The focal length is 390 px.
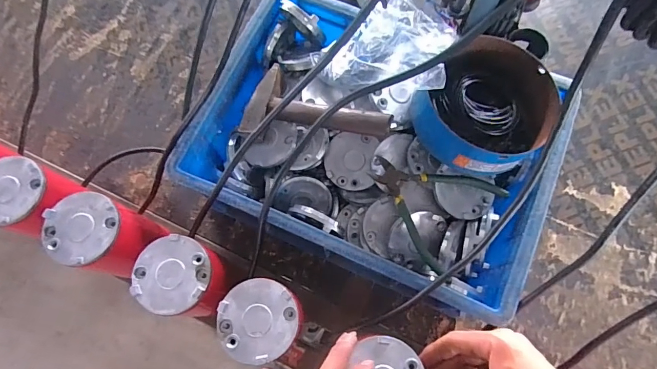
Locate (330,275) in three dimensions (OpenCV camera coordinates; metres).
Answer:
(0.003, 0.128, 0.552)

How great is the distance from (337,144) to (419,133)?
106mm

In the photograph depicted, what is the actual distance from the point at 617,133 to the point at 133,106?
2.506 feet

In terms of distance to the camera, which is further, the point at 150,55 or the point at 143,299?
the point at 150,55

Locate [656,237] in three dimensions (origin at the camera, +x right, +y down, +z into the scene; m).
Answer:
(0.463, 0.075, 0.560)

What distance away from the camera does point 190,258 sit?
384mm

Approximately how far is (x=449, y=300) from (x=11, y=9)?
881mm

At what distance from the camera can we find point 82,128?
63.1 centimetres

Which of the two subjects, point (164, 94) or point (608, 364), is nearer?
point (608, 364)

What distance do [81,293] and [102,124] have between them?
103.1 centimetres

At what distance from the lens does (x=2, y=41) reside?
0.687m

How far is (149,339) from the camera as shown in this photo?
1296mm

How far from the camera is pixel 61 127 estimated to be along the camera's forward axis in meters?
0.629

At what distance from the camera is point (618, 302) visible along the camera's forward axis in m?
0.526

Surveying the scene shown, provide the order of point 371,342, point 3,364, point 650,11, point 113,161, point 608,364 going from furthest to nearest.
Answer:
1. point 3,364
2. point 113,161
3. point 608,364
4. point 371,342
5. point 650,11

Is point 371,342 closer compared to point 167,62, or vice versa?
point 371,342

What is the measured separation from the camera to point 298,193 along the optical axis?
0.502 meters

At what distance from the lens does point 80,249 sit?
394 mm

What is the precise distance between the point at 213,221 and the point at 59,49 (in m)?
0.423

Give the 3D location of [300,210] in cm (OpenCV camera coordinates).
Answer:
(-3.3, 3.1, 46.4)

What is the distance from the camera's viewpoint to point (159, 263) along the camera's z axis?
387mm

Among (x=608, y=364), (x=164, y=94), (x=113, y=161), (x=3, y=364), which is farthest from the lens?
(x=3, y=364)

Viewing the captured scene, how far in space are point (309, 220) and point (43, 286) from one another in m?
1.401
